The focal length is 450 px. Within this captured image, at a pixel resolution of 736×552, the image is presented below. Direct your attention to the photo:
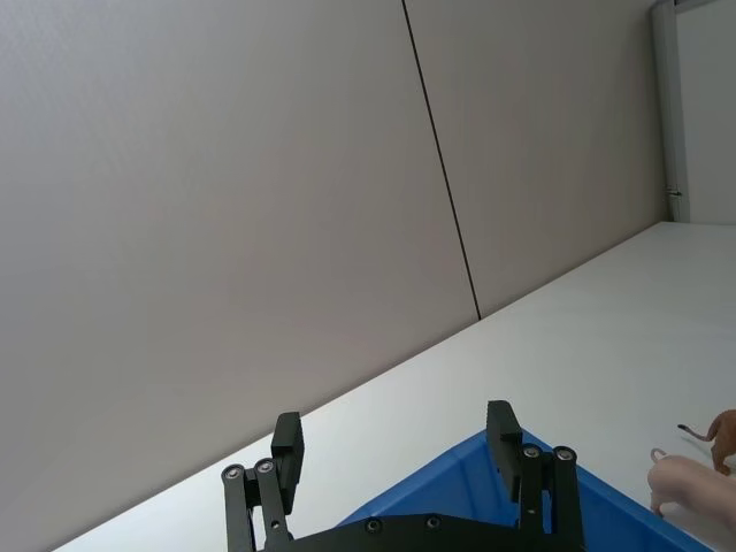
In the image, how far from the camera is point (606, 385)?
0.45 metres

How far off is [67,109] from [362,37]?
31.7cm

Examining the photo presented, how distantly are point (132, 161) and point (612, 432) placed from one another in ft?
1.68

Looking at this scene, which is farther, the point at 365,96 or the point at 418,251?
the point at 418,251

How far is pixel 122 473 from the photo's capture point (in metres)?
0.47

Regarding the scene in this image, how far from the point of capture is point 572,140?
0.69 meters

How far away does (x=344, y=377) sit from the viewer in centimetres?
58.0

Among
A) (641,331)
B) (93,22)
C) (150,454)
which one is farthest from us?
(641,331)

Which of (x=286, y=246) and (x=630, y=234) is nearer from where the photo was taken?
(x=286, y=246)

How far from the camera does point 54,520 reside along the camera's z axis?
0.45 m

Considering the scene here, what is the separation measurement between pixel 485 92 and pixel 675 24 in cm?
34.5

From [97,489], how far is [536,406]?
0.46 metres

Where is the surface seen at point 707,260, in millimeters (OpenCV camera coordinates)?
(473, -12, 628)

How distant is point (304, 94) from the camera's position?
1.653 feet

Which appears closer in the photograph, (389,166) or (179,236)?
(179,236)

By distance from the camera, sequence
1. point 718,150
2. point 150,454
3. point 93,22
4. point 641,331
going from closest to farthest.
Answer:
point 93,22
point 150,454
point 641,331
point 718,150

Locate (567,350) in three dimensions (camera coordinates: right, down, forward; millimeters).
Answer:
(230, 95, 526)

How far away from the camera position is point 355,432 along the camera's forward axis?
19.38 inches

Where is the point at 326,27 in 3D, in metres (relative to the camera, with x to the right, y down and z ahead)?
(-0.049, -0.271, 0.503)

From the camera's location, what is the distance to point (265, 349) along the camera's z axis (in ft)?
1.73

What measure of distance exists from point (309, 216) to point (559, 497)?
429mm

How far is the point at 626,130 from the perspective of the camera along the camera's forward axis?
28.80 inches

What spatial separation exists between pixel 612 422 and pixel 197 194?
1.501 ft
